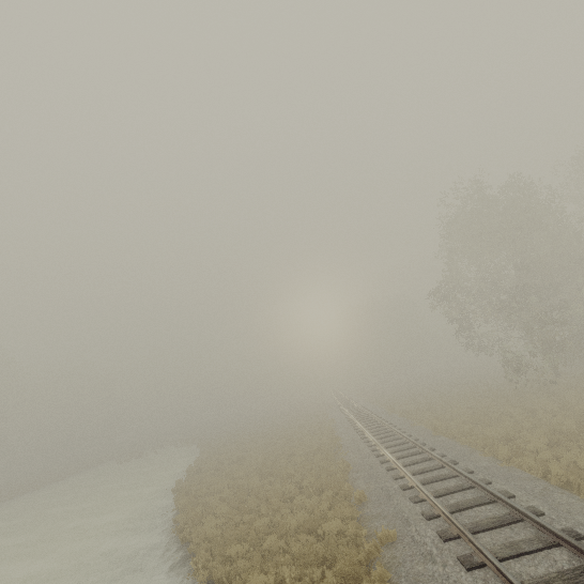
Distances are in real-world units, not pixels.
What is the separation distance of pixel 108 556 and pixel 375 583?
42.9ft

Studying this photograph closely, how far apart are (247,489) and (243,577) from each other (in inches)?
355

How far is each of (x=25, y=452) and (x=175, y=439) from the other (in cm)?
2282

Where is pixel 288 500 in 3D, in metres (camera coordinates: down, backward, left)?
(8.74, -14.69, 0.08)

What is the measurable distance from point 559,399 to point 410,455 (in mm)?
11484

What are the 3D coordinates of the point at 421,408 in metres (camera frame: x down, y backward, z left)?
(9.96, -28.97, -11.25)

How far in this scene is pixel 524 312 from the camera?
23555 millimetres

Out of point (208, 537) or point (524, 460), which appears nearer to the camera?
point (524, 460)

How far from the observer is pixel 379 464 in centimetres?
1495

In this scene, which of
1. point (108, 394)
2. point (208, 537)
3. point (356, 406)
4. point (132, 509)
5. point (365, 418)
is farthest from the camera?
point (108, 394)

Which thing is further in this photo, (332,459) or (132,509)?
(132,509)

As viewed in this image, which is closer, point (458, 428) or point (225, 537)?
point (225, 537)

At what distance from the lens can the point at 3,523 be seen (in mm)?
28196

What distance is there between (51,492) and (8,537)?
14.8m

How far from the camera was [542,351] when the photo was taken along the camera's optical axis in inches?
937

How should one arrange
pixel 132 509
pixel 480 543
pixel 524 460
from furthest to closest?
pixel 132 509
pixel 524 460
pixel 480 543

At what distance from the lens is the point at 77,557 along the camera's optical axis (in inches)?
637

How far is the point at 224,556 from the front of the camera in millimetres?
10914

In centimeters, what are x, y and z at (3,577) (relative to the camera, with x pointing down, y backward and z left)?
(1269, -1650, 1274)
